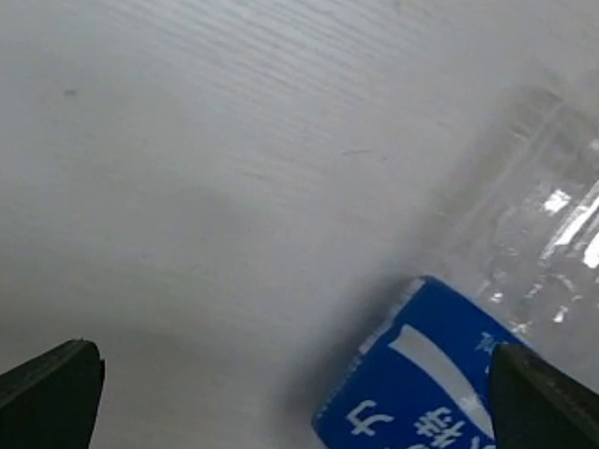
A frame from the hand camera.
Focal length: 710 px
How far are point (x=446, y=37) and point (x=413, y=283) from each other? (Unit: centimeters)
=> 9.3
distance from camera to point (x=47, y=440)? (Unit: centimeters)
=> 12.2
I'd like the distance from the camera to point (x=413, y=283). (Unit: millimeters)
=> 277
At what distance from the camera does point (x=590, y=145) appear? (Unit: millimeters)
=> 290
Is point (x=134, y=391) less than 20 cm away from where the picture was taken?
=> no
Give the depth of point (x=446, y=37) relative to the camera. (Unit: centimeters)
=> 26.5
